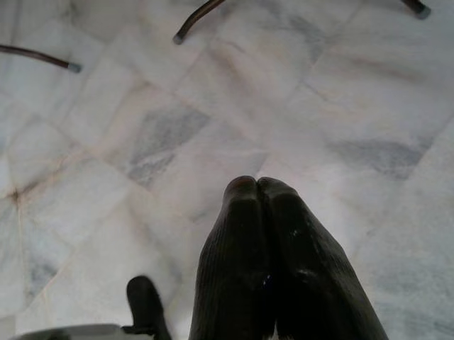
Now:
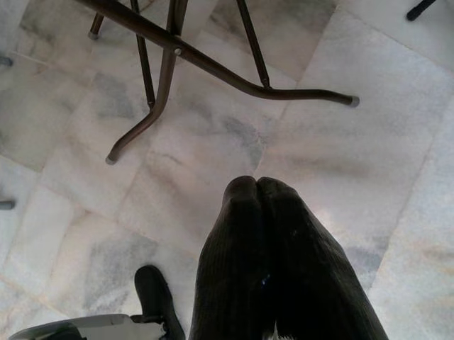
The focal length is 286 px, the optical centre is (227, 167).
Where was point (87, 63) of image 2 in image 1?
out of view
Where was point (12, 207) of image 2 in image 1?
[78, 71]
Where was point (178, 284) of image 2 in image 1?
[224, 152]
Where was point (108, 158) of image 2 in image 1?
[177, 35]
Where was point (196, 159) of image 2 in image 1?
[259, 48]
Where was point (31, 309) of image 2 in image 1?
[84, 158]
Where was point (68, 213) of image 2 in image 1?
[129, 82]
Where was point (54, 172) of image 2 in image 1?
[121, 46]
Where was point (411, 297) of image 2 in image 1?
[444, 193]
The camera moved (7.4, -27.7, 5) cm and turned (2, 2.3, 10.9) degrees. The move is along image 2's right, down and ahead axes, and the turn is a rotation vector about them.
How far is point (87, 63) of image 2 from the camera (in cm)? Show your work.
Same point in image 1: out of view, so can't triangulate
Depth by eye ≈ 86.4 cm
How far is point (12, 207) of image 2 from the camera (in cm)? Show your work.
Same point in image 1: (78, 71)
Lens distortion: small
Without the rotation = (78, 71) rotated by (-2, -2.3, -10.9) degrees = (50, 111)
Disparity in y = 111 - 207 = -96 px
Pixels from centre = 111 - 167 = -56 px
Depth = (focal length · move down - pixels from centre · move ahead) / disparity = (286 · (-27.7) - (-56) · 5) / (-96) = (-7922.2 - (-280)) / (-96) = -7642.2 / (-96) = 79.6 cm
